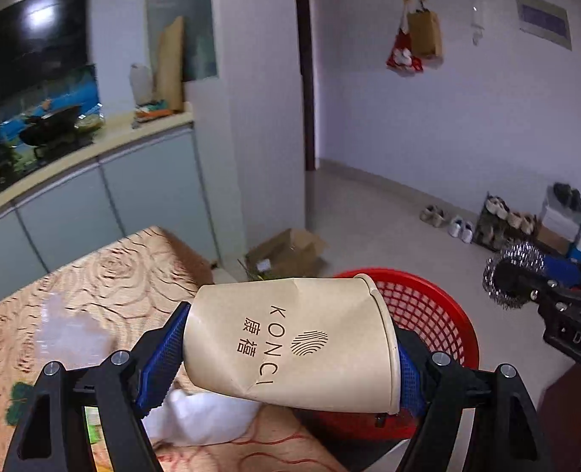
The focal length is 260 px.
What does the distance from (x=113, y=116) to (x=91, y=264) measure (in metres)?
1.166

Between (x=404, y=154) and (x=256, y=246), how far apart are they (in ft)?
4.525

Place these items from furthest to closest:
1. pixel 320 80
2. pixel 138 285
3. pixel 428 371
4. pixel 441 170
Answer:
pixel 320 80
pixel 441 170
pixel 138 285
pixel 428 371

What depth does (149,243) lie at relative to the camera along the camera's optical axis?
1.186 feet

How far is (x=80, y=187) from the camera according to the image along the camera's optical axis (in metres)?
0.666

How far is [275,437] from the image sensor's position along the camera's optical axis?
0.154 meters

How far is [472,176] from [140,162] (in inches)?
73.72

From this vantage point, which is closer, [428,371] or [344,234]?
[428,371]

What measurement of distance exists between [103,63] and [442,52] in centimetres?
195.4

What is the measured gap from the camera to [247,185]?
0.875 meters

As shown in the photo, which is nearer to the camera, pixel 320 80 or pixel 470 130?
pixel 470 130

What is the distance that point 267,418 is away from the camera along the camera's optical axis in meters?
0.168

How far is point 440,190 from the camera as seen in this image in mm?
1659

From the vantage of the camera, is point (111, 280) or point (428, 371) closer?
point (428, 371)

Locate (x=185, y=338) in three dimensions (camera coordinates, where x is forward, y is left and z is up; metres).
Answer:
(0.093, 0.042, -0.041)

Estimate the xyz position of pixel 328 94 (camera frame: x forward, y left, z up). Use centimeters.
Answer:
(196.2, -32.8, 119.1)

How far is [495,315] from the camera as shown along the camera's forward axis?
93.7 cm

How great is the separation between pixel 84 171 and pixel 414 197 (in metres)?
2.010

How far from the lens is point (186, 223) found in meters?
1.058

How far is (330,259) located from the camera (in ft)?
4.432

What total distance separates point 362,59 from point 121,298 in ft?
6.735

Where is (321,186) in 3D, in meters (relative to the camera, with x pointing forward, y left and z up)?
(2.067, -0.249, 0.397)

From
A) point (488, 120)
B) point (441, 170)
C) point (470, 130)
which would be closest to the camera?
point (488, 120)
